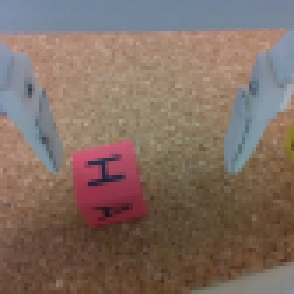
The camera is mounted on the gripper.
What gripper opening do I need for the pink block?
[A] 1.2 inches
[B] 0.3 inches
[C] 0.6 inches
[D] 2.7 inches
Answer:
[A] 1.2 inches
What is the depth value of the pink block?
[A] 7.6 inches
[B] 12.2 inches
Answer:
[A] 7.6 inches
